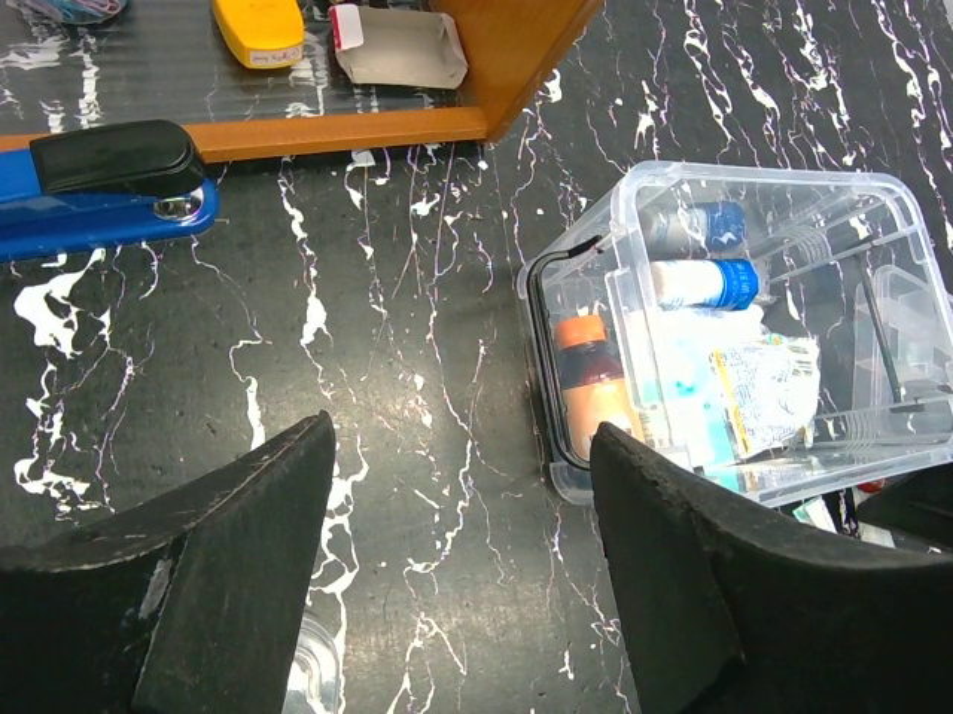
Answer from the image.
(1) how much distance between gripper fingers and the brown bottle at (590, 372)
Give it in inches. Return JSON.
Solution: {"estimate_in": 7.8}
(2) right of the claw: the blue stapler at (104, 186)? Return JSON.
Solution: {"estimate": false}
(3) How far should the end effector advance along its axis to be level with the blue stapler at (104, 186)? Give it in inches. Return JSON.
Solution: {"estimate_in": 5.4}
